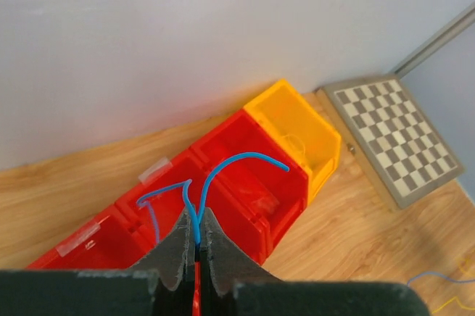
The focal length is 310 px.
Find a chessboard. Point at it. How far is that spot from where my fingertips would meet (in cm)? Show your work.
Where the fingertips would meet: at (197, 213), depth ≈ 14.9 cm
Chessboard: at (407, 159), depth ≈ 65.3 cm
Forward = object depth − fingertip depth = 65.3 − 14.9 = 50.4 cm
Right of the fingertips ≈ 43.5 cm
Down from the fingertips ≈ -5.3 cm
Straight-line distance = √(forward² + right² + down²) = √(50.4² + 43.5² + (-5.3)²) = 66.8 cm
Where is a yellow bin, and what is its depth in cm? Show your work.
Pixel: (307, 137)
Edges: (269, 88), (329, 176)
Apparent span = √((329 − 269)² + (176 − 88)²) = 107 px
True span ≈ 18.0 cm
Depth = focal length × true span ÷ apparent span = 310 × 18.0 ÷ 107 = 52.1 cm
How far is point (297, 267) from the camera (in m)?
0.476
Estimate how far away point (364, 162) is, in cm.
62.2
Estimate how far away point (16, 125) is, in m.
0.325
